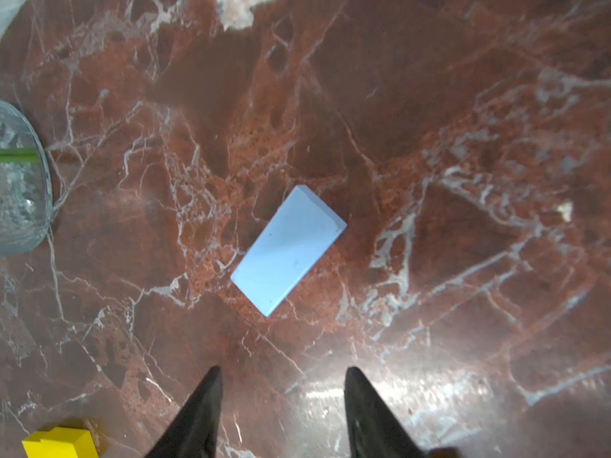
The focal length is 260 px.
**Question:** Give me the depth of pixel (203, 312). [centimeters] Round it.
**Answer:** It's 17 cm away.

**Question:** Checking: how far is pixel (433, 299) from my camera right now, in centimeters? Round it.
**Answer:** It's 12 cm away.

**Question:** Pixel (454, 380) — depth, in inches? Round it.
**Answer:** The depth is 5 in.

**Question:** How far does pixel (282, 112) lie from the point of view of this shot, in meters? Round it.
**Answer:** Its depth is about 0.13 m.

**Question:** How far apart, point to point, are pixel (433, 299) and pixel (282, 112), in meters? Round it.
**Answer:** That's roughly 0.11 m.

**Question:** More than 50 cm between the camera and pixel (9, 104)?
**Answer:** no

